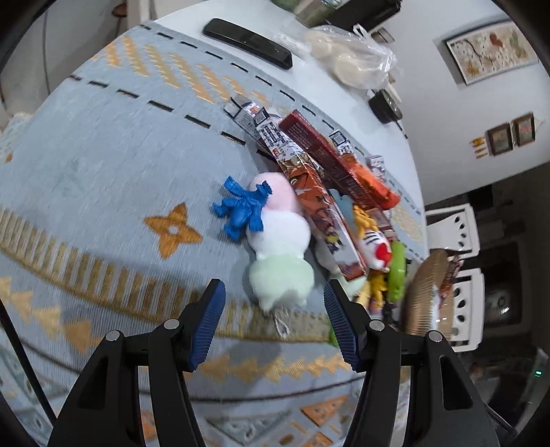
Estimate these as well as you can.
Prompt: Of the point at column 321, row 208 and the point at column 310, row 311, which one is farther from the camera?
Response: the point at column 310, row 311

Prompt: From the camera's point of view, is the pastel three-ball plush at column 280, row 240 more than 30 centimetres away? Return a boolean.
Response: false

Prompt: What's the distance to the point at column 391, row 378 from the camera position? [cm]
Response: 4.6 centimetres

